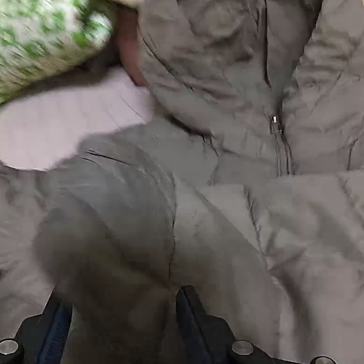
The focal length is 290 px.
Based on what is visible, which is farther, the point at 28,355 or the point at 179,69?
the point at 179,69

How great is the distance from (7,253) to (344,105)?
1.102ft

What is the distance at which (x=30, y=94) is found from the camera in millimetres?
518

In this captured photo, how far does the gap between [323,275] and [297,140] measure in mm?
139

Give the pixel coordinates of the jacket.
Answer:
(118, 250)

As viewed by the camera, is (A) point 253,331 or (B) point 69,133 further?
(B) point 69,133

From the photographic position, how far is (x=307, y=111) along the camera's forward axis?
9.74 inches

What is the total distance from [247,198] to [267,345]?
0.105m

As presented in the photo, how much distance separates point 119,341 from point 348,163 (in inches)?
8.77

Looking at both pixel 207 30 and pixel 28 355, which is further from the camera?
pixel 207 30

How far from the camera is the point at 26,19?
0.339m

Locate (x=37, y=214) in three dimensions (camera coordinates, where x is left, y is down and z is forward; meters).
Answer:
(0.133, 0.029, 0.242)

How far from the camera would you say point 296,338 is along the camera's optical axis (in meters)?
0.123

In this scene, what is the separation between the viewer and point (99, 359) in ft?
0.457

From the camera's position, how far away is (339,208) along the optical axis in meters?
0.170

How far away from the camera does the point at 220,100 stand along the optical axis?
0.287 metres

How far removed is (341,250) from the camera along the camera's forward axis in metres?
0.148

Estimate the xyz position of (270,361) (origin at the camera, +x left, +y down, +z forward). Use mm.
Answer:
(-28, 49, 68)
